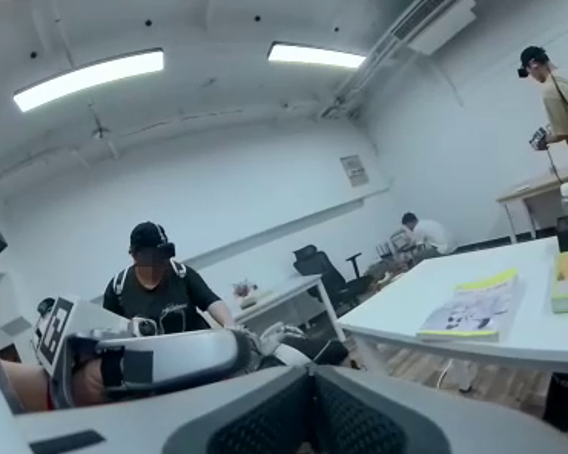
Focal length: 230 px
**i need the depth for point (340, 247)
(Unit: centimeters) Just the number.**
344.4

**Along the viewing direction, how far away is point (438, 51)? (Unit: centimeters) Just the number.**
252.4

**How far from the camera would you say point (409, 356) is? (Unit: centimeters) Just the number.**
139.5

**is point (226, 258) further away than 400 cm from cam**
No

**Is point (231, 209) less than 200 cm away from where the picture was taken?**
No

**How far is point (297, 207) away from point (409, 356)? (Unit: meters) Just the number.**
2.396

